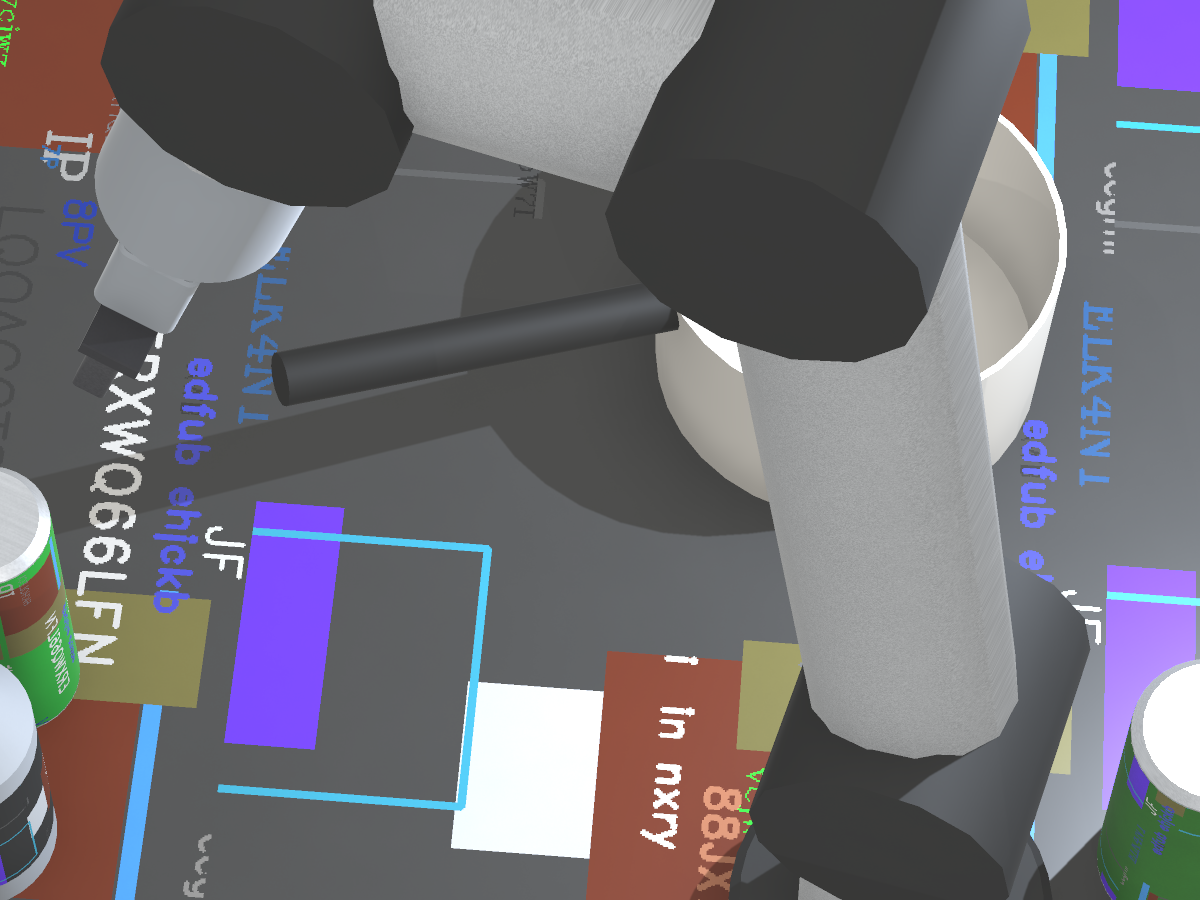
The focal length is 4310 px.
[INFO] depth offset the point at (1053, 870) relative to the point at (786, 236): 0.52 m
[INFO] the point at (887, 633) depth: 1.44 m
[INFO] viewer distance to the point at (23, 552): 1.65 m
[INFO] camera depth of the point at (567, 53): 1.25 m
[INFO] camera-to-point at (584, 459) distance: 1.83 m
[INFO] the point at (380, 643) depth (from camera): 1.78 m
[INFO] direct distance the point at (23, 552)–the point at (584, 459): 0.28 m
